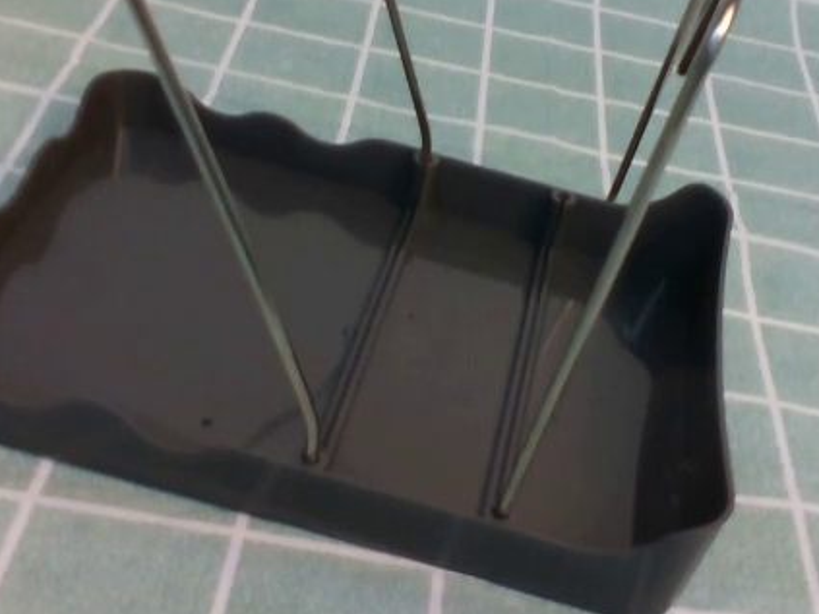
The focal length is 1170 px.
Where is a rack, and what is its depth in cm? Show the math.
Pixel: (150, 303)
Edges: (35, 157), (728, 214)
Span in pixels = √((728 - 35)² + (214 - 157)²) = 695 px
Actual span ≈ 22.2 cm
Distance = focal length · actual span / span in pixels = 1170 · 22.2 / 695 = 37.4 cm
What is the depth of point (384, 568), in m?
0.31
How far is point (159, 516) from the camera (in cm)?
30.2
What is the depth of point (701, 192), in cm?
39.6
